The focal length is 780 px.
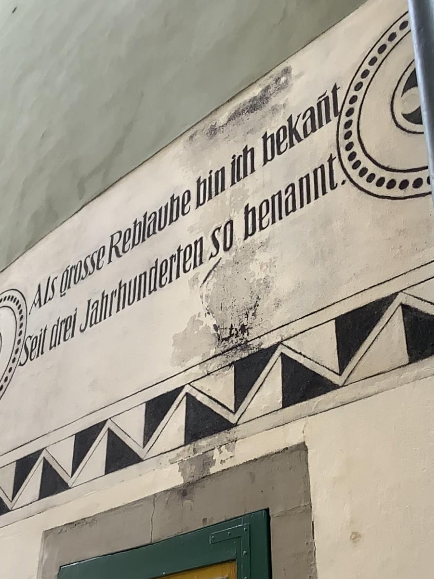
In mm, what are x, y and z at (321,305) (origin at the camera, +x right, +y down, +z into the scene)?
(291, 44, 2158)

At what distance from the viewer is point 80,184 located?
3637 millimetres

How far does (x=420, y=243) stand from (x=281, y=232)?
1.82ft

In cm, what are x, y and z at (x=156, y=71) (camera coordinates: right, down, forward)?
(-27, -99, 359)

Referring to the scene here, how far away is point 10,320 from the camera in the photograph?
3638 millimetres

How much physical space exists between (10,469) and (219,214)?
4.35 ft

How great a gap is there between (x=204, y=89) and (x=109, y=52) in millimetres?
1290

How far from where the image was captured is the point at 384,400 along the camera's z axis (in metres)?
1.87

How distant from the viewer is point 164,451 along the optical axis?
2428 millimetres

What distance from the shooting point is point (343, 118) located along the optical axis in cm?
242

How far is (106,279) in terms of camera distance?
3.11 metres

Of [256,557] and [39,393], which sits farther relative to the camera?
[39,393]

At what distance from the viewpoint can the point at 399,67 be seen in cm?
233

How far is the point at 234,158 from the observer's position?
2780 mm

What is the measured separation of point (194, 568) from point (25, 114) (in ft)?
11.8

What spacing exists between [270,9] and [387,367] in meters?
1.70

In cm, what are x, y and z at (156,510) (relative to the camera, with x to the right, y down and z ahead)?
(-18, 67, 236)

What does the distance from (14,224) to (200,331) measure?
1.99 meters

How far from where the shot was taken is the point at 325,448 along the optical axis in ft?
6.38
